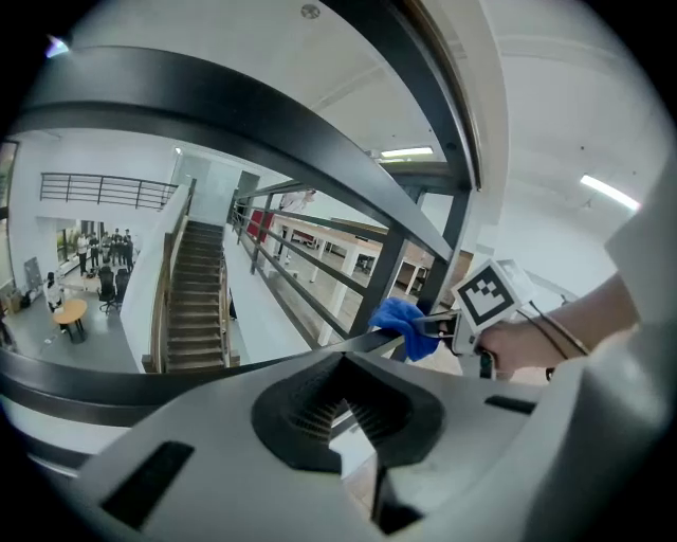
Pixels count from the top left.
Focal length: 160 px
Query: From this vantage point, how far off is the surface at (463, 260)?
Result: 3234 mm.
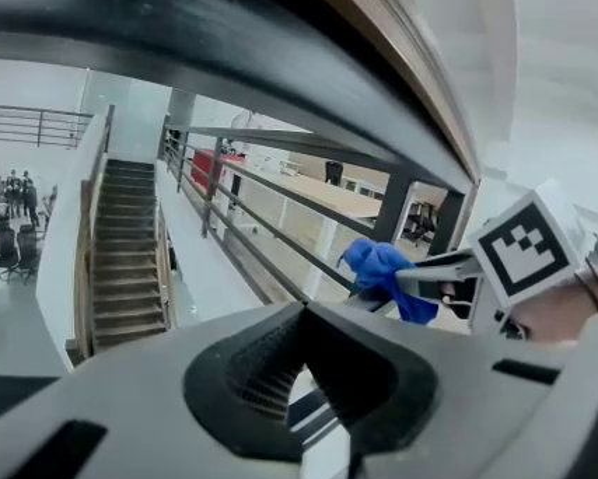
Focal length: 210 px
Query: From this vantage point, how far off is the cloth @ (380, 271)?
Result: 274 mm.
